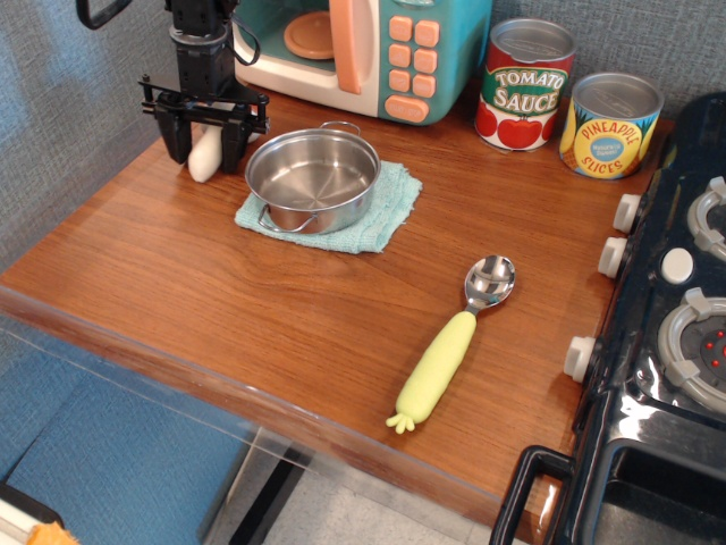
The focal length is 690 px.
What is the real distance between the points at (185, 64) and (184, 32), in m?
0.024
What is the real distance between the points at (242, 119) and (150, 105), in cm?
7.7
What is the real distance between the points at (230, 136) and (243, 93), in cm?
3.4
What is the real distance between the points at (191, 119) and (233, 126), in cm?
3.9
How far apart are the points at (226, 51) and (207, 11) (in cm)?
4.7
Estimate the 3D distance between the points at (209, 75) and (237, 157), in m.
0.068
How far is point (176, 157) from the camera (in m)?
0.557
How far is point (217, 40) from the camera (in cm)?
48.8
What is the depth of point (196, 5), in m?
0.473
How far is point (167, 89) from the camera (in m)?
0.522
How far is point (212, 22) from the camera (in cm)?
48.1
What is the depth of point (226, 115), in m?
0.534
